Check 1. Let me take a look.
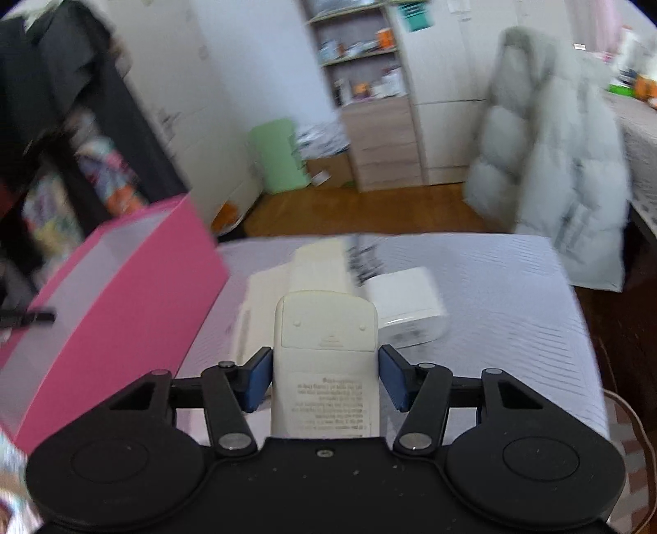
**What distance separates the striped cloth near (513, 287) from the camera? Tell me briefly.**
The camera is 22.0 centimetres from the striped cloth near (513, 287).

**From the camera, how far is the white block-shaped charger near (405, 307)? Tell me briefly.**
Roughly 20.5 centimetres.

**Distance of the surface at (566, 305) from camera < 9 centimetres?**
no

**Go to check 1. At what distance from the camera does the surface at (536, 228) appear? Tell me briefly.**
Estimated at 53.0 centimetres.

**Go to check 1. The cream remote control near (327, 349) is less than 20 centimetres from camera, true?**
yes

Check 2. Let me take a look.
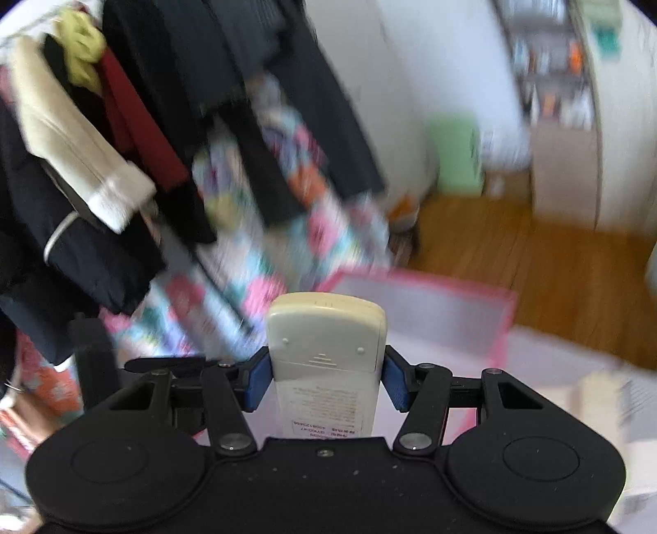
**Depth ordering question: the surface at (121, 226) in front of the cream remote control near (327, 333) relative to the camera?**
no

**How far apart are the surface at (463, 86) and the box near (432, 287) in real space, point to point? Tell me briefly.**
About 203.7 centimetres, straight-line.

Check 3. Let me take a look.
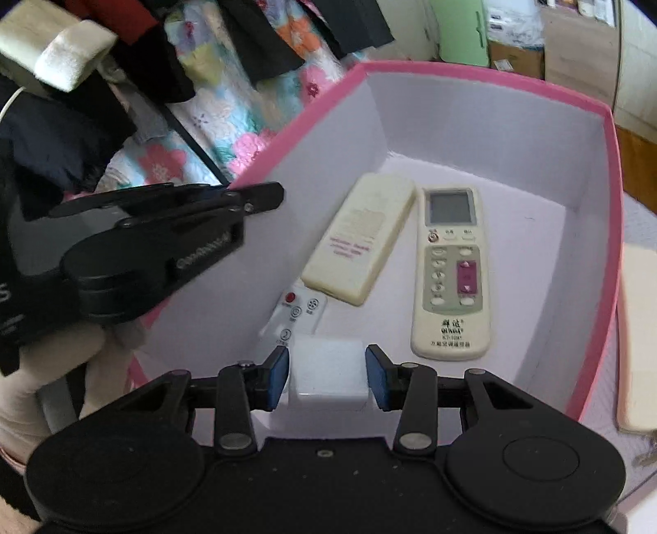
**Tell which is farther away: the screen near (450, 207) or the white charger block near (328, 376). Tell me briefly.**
The screen is more distant.

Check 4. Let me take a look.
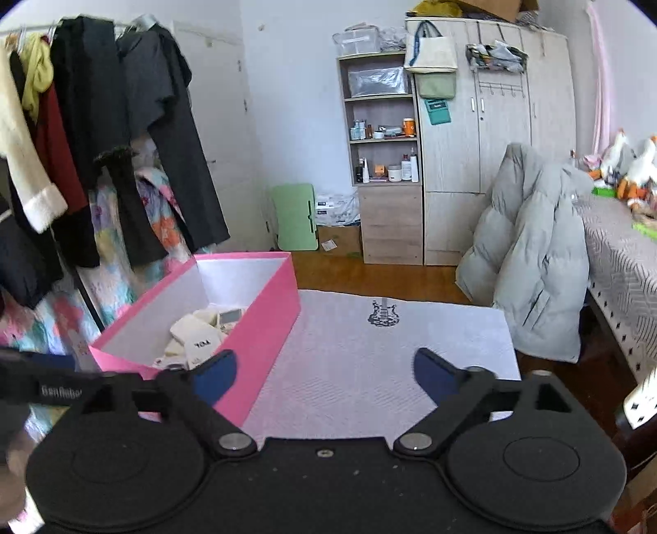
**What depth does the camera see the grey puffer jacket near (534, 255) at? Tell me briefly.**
Roughly 67.6 centimetres.

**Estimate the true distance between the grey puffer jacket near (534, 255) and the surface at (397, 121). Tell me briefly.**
Around 166.2 centimetres.

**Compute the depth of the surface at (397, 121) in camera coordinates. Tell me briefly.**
It's 193.3 centimetres away.

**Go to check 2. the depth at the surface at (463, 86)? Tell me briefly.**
I'd say 158.3 centimetres.

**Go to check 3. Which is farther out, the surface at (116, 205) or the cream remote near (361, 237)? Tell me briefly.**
The cream remote near (361, 237) is more distant.

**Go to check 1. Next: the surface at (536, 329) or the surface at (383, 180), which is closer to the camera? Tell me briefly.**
Should be the surface at (536, 329).

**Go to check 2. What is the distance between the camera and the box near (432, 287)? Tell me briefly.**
The depth is 29.0 centimetres.

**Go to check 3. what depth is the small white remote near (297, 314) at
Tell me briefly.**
Approximately 24.1 centimetres.

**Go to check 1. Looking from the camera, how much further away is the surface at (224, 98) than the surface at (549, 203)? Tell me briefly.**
Roughly 143.9 centimetres.

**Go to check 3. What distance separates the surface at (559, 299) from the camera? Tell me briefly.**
16.7 centimetres, roughly.

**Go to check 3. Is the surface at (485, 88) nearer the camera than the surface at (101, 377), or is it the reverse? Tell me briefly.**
Looks like the surface at (101, 377).

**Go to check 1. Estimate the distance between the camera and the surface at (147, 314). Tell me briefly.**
It's about 21.8 centimetres away.

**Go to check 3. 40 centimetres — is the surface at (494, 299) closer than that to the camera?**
yes

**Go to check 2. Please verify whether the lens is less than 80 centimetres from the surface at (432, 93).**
no

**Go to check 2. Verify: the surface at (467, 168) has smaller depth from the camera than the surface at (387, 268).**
no

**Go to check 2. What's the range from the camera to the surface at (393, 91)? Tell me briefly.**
The camera is 174.3 centimetres from the surface at (393, 91).

